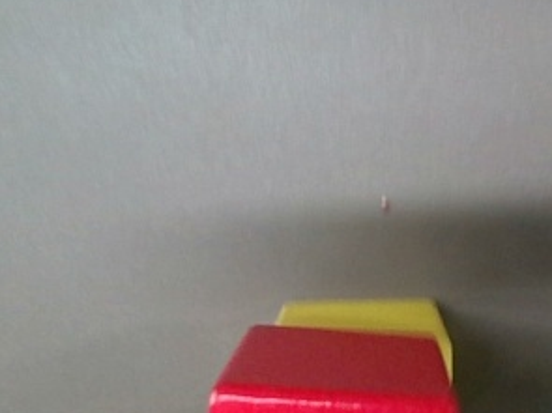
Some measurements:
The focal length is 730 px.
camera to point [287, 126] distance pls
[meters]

0.231 metres.

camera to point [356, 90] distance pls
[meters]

0.227 metres.

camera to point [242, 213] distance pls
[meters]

0.236 metres.

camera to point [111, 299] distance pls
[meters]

0.244 metres.

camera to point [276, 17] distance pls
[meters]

0.227 metres.

